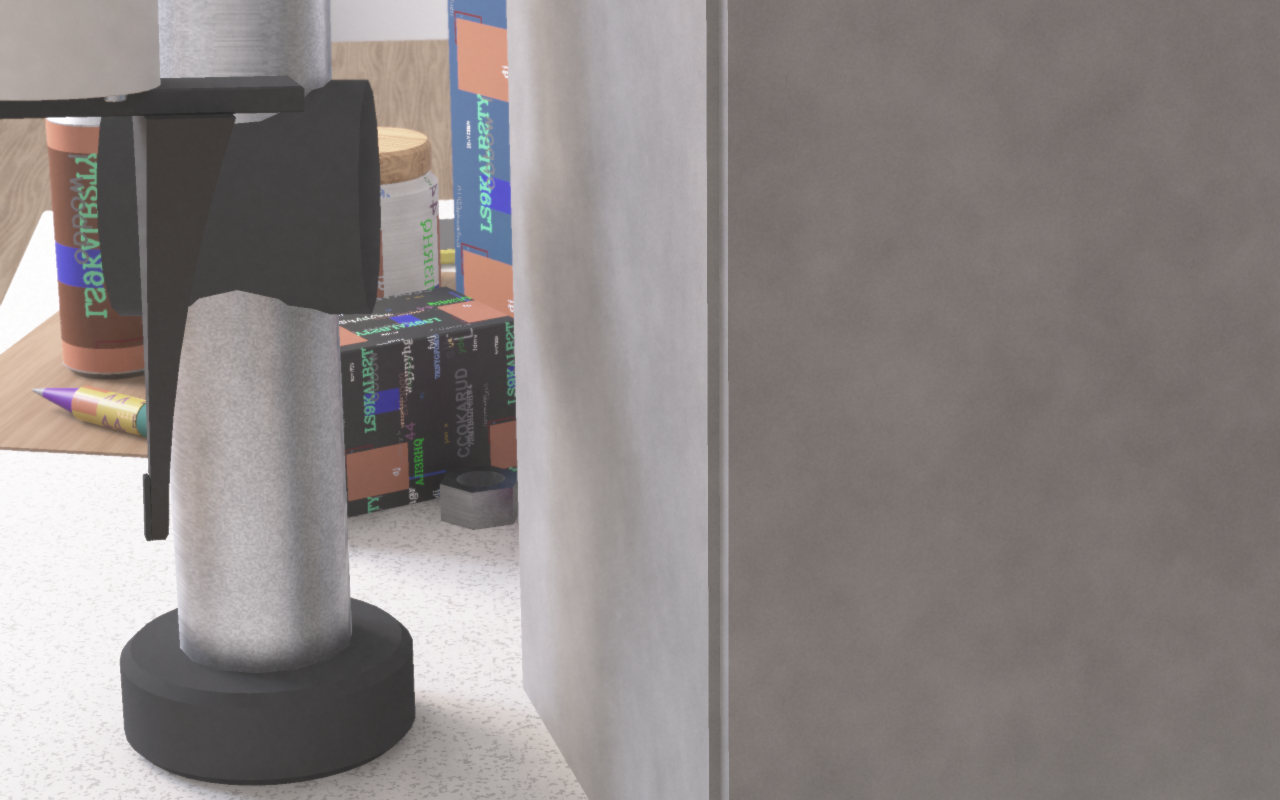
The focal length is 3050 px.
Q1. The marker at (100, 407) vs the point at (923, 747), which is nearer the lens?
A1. The point at (923, 747) is the nearer one.

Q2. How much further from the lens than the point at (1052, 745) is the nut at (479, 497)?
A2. By about 39.5 cm.

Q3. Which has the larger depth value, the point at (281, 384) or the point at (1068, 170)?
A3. The farther one is the point at (281, 384).

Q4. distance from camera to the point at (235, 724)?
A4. 105.5 cm from the camera.

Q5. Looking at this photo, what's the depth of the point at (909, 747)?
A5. Somewhere near 89.8 cm.

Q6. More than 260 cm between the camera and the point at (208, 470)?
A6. No

